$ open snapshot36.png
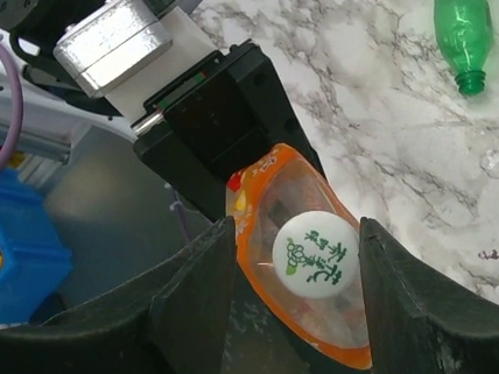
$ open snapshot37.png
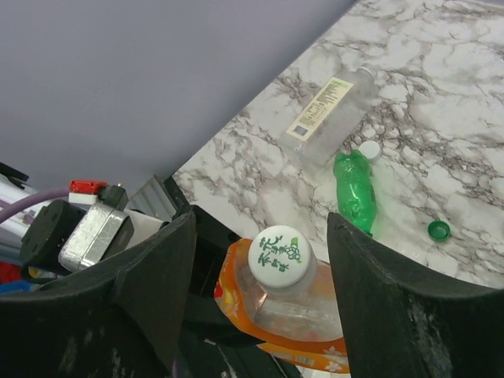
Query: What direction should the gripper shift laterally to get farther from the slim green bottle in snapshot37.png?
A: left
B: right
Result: A
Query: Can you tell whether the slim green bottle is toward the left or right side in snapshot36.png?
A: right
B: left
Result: A
